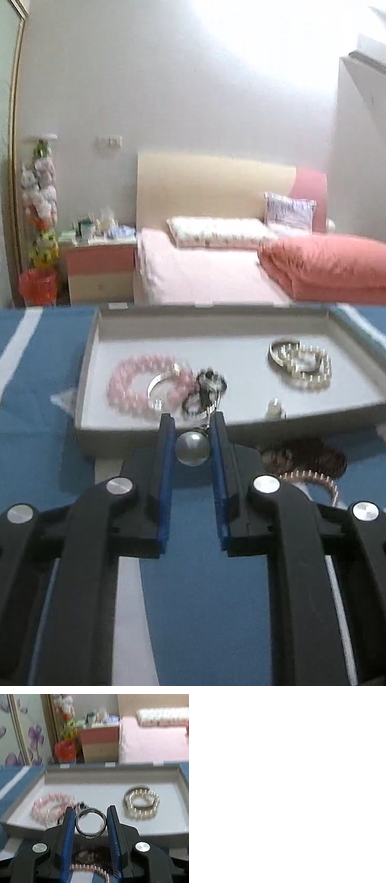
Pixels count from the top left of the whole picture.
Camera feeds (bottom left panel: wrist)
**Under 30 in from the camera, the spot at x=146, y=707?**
nope

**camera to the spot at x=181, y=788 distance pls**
348 mm

